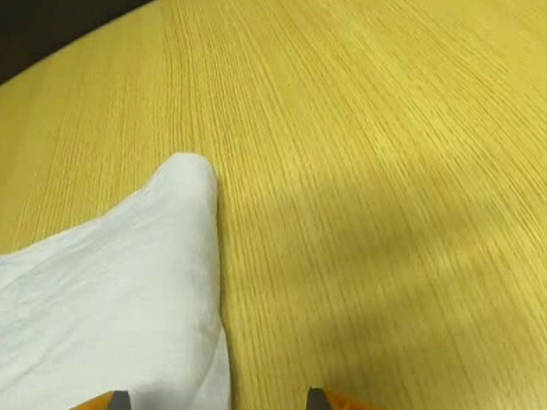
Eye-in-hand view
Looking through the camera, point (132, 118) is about 36.4 centimetres away.
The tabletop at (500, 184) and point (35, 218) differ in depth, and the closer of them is the tabletop at (500, 184).
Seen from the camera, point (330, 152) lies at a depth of 26.4 centimetres.
